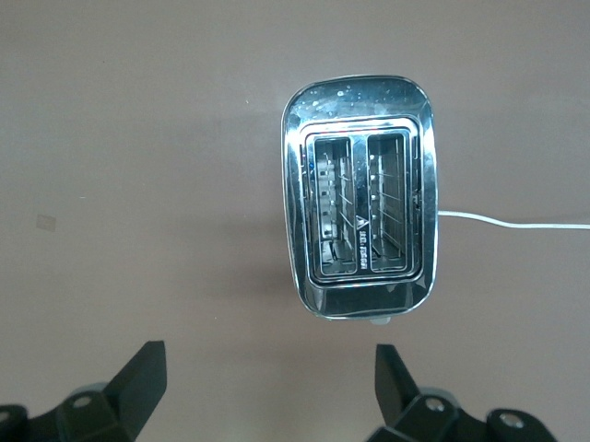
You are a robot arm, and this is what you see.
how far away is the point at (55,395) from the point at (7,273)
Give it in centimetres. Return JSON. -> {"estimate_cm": 22.0}
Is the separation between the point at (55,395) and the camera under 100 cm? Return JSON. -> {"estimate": true}
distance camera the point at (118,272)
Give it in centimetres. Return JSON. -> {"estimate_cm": 56.3}
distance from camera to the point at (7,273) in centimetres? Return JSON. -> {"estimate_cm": 56.6}
